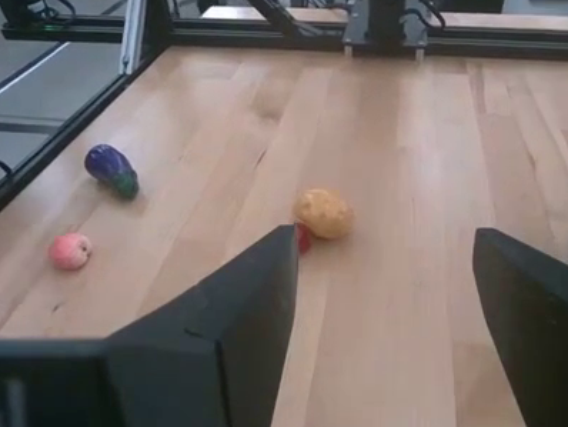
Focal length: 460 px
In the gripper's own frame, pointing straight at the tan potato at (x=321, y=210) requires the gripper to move down.
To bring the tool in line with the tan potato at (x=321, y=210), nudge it left.
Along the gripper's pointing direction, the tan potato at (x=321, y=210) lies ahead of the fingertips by 0.259 m.
